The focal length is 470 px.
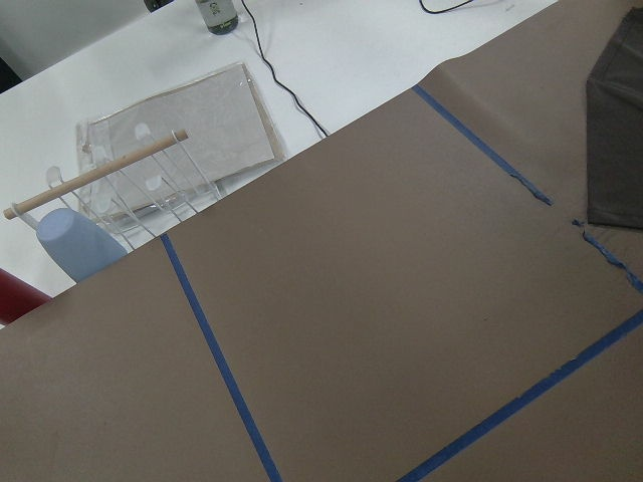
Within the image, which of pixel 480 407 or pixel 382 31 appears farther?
pixel 382 31

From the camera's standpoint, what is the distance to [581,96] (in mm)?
594

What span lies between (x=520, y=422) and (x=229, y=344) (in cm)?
30.6

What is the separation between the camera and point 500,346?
18.29 inches

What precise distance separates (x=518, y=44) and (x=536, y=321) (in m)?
0.41

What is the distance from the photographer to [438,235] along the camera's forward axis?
538 millimetres

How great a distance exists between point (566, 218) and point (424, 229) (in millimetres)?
154

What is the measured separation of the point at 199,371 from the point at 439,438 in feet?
0.85

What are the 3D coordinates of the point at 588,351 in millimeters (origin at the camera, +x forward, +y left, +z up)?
(446, -255, -104)

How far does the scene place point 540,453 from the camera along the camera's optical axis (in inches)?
16.30

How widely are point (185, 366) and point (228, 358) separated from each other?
50 mm

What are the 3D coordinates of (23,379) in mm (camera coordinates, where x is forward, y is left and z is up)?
(553, 355, -161)

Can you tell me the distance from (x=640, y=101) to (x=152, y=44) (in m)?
0.92

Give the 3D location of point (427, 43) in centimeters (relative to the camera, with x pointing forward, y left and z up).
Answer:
(85.0, -19.2, 36.4)

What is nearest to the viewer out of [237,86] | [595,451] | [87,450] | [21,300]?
[595,451]

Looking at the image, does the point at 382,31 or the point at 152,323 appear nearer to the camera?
the point at 152,323

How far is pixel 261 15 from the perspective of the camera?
991 mm

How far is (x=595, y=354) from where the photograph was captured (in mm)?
444

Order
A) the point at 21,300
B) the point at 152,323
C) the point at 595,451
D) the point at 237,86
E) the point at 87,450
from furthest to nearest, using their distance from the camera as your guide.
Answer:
the point at 237,86 > the point at 21,300 > the point at 152,323 > the point at 87,450 > the point at 595,451

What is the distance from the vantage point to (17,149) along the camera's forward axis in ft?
3.04

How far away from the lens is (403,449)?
437 mm

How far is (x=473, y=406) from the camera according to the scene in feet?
1.45

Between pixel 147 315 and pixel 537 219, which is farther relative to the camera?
pixel 147 315
